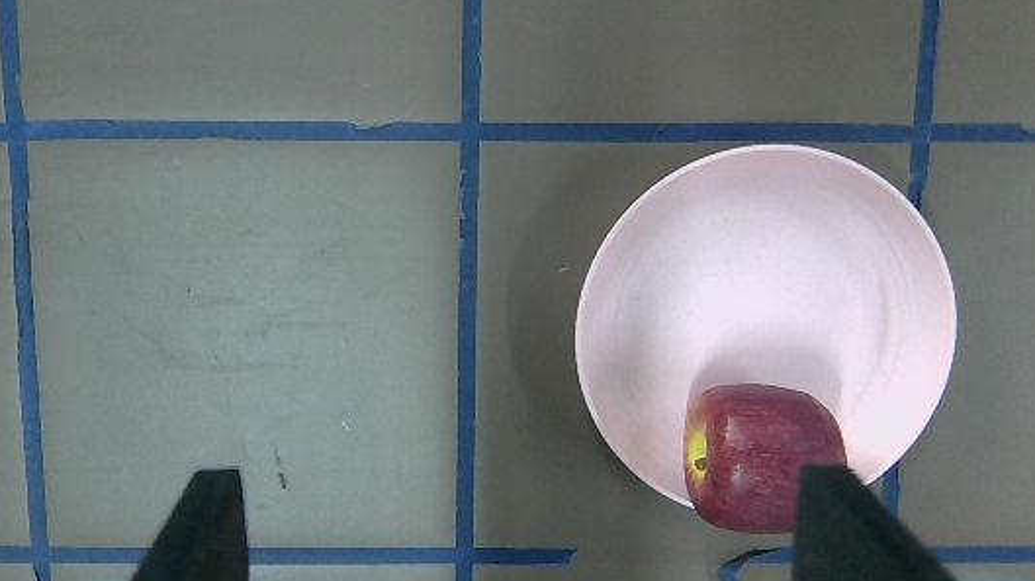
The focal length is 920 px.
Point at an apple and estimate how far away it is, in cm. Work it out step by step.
Location: (762, 456)
Opposite edges: (685, 458), (846, 458)
Apparent size = 846 - 685 = 161 px
Actual size ≈ 7.5 cm
Depth = focal length × actual size / apparent size = 920 × 7.5 / 161 = 42.9 cm
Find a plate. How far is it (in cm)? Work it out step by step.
Location: (769, 274)
Opposite edges: (576, 345), (953, 293)
Apparent size = √((953 - 576)² + (345 - 293)²) = 381 px
Actual size ≈ 19.7 cm
Depth = focal length × actual size / apparent size = 920 × 19.7 / 381 = 47.6 cm
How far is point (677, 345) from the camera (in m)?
0.496
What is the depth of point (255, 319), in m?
0.497
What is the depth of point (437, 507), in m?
0.513
